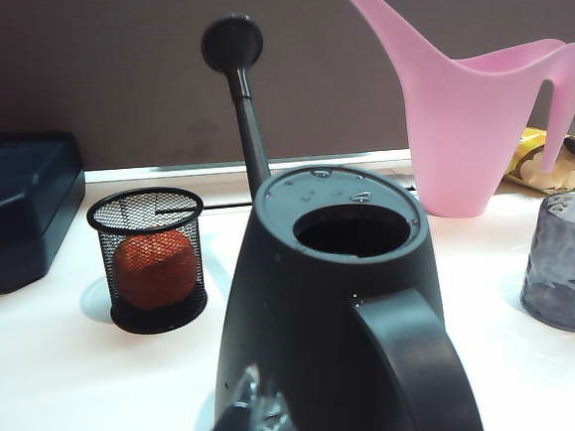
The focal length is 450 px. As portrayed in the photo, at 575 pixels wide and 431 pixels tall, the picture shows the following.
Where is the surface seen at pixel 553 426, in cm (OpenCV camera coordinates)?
(17.5, 13.9, 29.1)

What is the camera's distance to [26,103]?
23.97 inches

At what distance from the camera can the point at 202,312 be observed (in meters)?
0.41

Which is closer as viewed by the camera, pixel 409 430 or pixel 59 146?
pixel 409 430

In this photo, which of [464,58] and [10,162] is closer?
[10,162]

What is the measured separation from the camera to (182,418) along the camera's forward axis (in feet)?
0.99

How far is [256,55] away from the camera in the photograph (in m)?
0.39

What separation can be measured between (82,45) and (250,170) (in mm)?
381

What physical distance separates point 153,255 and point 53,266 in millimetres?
184

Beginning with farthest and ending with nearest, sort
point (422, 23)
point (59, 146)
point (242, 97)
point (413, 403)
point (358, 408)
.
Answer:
point (422, 23) > point (59, 146) > point (242, 97) > point (358, 408) > point (413, 403)

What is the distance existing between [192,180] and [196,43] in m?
0.20

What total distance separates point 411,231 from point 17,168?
17.75 inches

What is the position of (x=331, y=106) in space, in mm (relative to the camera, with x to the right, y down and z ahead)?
(69, -171, 707)

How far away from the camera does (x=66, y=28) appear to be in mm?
578

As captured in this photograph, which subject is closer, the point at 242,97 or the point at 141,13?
the point at 242,97

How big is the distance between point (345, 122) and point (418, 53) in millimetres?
240

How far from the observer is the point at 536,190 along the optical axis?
65.6 centimetres

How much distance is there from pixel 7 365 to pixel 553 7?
0.85 m

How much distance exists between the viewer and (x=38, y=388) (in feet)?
1.08

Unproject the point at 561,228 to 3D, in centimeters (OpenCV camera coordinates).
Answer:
(22.0, 1.1, 35.7)

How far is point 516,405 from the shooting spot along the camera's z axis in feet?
1.01

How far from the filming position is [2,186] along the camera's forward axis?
443mm

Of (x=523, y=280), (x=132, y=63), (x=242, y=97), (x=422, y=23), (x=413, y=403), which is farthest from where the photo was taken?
(x=422, y=23)
